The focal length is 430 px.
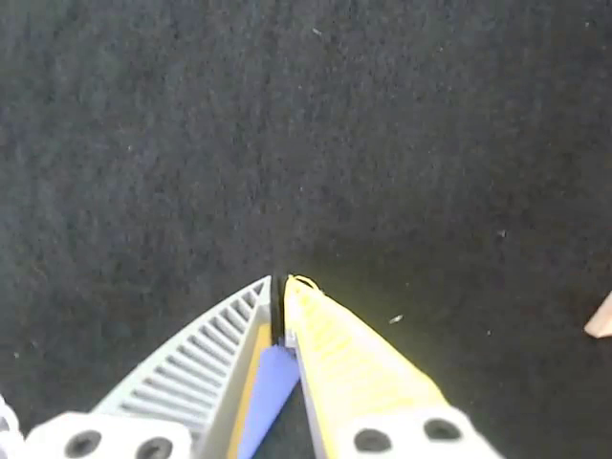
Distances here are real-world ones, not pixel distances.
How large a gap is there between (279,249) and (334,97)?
0.051 meters

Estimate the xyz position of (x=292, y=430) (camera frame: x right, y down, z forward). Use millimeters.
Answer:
(-1, 67, 142)

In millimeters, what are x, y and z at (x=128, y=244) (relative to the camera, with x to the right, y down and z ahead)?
(-55, 7, 144)

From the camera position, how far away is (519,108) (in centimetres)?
13.2

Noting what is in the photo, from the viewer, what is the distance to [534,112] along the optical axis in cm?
13.1

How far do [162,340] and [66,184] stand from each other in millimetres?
61

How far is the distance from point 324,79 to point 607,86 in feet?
0.276

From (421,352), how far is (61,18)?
15.8cm

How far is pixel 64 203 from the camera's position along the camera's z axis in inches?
5.72

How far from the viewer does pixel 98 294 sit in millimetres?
146

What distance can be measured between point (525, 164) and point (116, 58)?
0.435 feet

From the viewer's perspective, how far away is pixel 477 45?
13.1cm

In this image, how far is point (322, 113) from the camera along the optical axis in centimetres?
13.6

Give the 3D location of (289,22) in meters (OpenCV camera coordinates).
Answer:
(-0.002, -0.062, 0.135)

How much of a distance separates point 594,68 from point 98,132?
0.155 meters

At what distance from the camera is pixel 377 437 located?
7.2cm

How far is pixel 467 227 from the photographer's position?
0.135 m

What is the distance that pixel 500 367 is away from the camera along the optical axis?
0.137 metres
